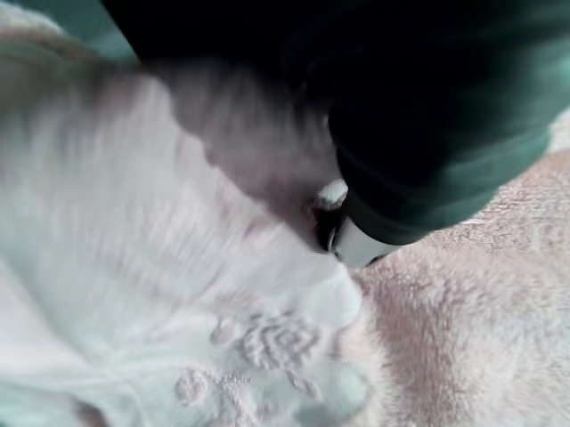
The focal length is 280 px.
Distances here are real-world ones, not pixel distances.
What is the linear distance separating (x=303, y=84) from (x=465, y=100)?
5.0 centimetres

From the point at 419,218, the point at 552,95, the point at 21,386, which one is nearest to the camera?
the point at 552,95

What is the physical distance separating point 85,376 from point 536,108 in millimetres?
223

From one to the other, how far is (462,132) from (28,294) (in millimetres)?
190

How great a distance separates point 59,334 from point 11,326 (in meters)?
0.021

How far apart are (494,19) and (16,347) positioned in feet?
0.706

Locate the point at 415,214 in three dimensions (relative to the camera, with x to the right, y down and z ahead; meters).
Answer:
(0.032, -0.004, 0.071)

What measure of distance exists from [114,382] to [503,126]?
0.682 feet

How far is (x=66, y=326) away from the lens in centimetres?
14.7

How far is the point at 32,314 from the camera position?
13.9 cm

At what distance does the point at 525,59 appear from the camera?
4.3 centimetres

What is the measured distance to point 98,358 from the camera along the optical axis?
0.157 metres

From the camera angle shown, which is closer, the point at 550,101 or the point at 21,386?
the point at 550,101

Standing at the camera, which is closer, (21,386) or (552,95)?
(552,95)

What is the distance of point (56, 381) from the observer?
0.157 metres

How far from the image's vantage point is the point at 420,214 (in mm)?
71

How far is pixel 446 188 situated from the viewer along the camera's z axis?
0.063 m

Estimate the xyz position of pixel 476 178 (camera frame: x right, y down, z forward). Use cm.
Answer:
(4.2, -1.2, 6.4)

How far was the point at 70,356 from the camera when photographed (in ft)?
0.505

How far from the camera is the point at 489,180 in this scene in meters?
0.067

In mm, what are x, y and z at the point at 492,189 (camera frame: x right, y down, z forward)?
(51, -10, 71)

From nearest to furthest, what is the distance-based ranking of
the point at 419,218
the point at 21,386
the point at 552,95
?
the point at 552,95 → the point at 419,218 → the point at 21,386
